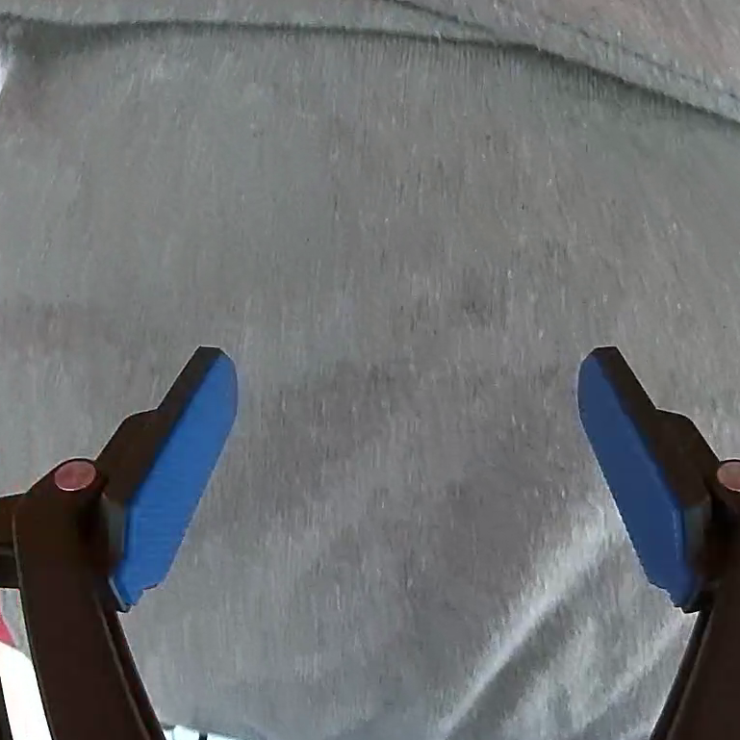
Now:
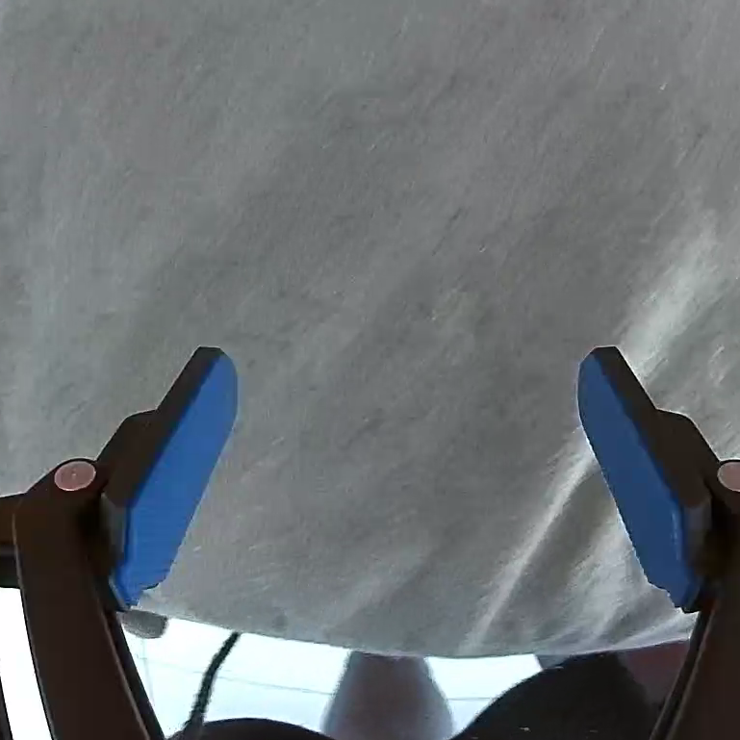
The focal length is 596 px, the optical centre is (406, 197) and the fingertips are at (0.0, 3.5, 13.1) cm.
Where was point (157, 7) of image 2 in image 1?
[107, 294]
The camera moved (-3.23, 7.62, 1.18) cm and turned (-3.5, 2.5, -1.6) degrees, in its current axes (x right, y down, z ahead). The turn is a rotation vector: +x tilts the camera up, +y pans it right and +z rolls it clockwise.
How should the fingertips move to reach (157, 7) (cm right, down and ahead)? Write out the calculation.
Match in image 1: (107, 294)
Lens distortion: too large to triangulate
Depth by eye ≈ 16.2 cm
Right of the camera ≈ -7.5 cm
Down from the camera ≈ -5.8 cm
Offset = (right, down, depth) - fingertips = (-7.5, -5.8, 16.2) - (0.0, 3.5, 13.1) = (-7.5, -9.3, 3.1) cm
Is that point where the fingertips would close? no
